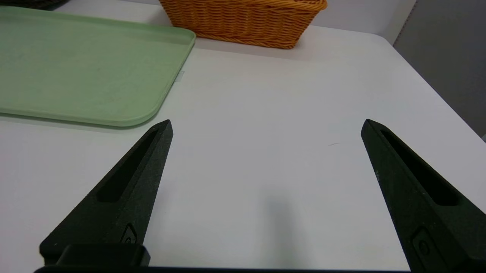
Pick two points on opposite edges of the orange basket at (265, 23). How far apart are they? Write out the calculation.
Real size: about 23.6 cm
Edge pixels: (172, 24), (308, 24)
Size in pixels = 308 - 172 = 136 px
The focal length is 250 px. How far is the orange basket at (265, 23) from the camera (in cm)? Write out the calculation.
Depth = focal length * real size / size in pixels = 250 * 23.6 / 136 = 43.4 cm
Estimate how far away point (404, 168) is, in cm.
8.2
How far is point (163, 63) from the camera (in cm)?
36.4
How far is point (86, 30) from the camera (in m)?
0.417
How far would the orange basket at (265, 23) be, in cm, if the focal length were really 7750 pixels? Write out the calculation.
Depth = focal length * real size / size in pixels = 7750 * 23.6 / 136 = 1344.9 cm
